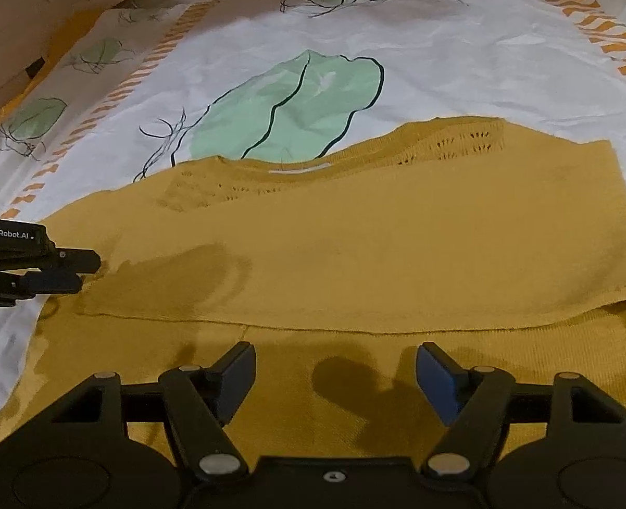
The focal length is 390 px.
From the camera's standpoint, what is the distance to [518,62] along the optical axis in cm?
33.5

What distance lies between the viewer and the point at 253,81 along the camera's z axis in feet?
1.574

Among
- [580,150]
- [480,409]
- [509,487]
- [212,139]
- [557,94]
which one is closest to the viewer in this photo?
[509,487]

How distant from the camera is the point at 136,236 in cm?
31.6

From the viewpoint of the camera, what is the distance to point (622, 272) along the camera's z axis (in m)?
0.155

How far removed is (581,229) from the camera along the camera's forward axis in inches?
7.12

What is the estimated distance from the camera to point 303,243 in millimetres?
243

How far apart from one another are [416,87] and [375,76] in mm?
55

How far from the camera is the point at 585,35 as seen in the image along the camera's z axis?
369 millimetres

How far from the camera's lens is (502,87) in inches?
12.20

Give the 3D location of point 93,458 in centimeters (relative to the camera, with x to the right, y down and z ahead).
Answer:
(-3.8, 3.5, 5.3)

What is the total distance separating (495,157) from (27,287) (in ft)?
1.101

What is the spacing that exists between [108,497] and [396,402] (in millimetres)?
137

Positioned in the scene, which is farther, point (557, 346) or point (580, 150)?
point (580, 150)

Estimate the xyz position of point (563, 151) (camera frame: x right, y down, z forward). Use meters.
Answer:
(0.172, -0.073, 0.223)

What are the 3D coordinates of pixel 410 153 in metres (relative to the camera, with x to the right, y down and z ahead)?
(0.068, -0.072, 0.265)

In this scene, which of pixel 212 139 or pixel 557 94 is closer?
pixel 557 94

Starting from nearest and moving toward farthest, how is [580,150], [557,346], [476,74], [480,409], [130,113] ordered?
1. [480,409]
2. [557,346]
3. [580,150]
4. [476,74]
5. [130,113]

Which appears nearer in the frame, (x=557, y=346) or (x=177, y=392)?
(x=177, y=392)

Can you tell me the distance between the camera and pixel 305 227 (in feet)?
0.828

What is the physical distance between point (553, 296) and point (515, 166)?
100mm

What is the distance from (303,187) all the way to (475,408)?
0.228m

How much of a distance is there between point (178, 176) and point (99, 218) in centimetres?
9.6
